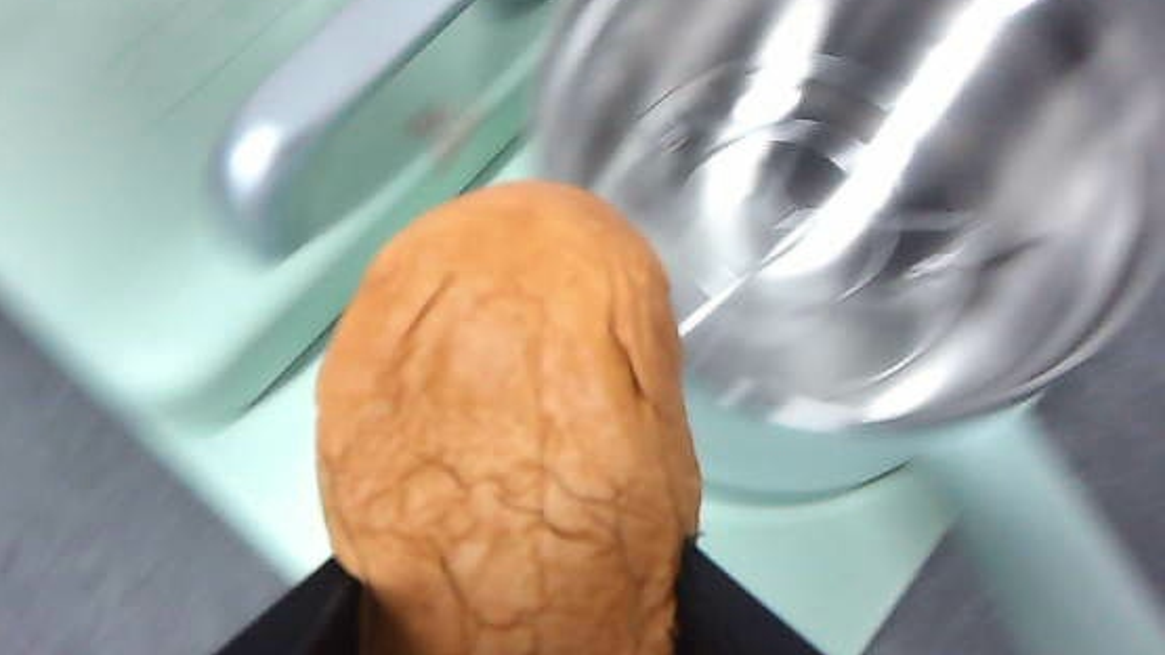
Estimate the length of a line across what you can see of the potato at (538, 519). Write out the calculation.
True size ≈ 4.5 cm
Edges: (335, 547), (697, 498)
Size in pixels = √((697 - 335)² + (547 - 498)²) = 365 px
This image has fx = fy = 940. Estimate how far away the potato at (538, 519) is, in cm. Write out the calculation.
Depth = focal length · true size / size in pixels = 940 · 4.5 / 365 = 11.6 cm
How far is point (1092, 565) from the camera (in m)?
0.22
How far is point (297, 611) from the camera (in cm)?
10.2
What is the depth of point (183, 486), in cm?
34.3
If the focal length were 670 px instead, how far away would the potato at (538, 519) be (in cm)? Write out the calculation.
Depth = focal length · true size / size in pixels = 670 · 4.5 / 365 = 8.3 cm
